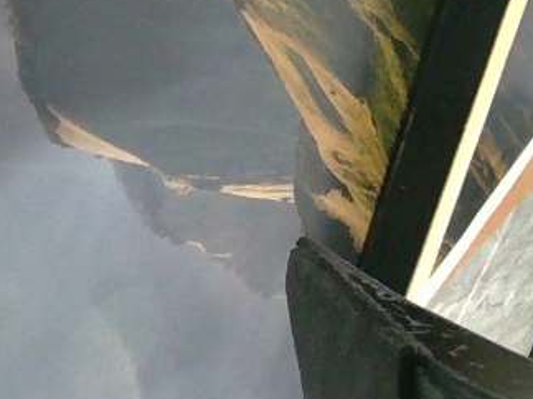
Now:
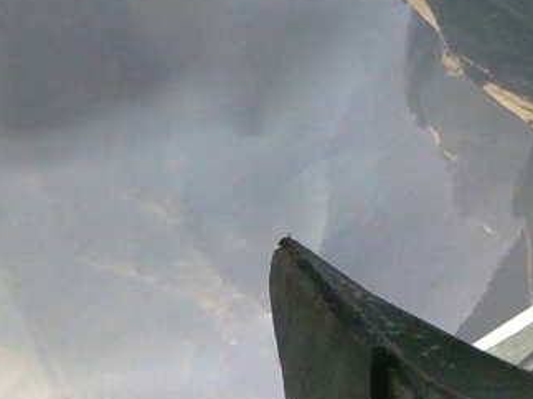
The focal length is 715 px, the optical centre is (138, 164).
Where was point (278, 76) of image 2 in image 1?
[7, 260]
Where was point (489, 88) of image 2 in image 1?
[227, 189]
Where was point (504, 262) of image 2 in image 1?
hidden
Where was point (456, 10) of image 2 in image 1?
[155, 144]
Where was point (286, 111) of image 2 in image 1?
[32, 284]
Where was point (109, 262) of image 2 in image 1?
out of view
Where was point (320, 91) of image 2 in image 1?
[58, 255]
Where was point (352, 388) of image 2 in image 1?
on the gripper
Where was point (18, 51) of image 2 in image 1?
out of view
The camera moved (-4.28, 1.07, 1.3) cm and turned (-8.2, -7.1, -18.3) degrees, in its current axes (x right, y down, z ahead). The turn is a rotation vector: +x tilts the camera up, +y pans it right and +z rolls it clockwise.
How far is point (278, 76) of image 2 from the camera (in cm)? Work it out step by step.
In image 1: (7, 260)
Lens distortion: small
With the camera's turn undone = (7, 260) rotated by (8.2, 7.1, 18.3) degrees = (89, 127)
Disparity in x = 89 − 278 = -189 px
Pixels from centre = 89 − 138 = -49 px
Depth = (focal length × move right − pixels from centre × move ahead) / disparity = (715 × (-4.28) − (-49) × 1.3) / (-189) = (-3060.2 − (-63.7)) / (-189) = -2996.5 / (-189) = 15.9 cm
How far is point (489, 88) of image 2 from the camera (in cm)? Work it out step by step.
In image 1: (227, 189)
Lens distortion: small
With the camera's turn undone = (227, 189) rotated by (8.2, 7.1, 18.3) degrees = (321, 129)
Disparity in x = 321 − 489 = -168 px
Pixels from centre = 321 − 138 = 183 px
Depth = (focal length × move right − pixels from centre × move ahead) / disparity = (715 × (-4.28) − 183 × 1.3) / (-168) = (-3060.2 − 237.9) / (-168) = -3298.1 / (-168) = 19.6 cm
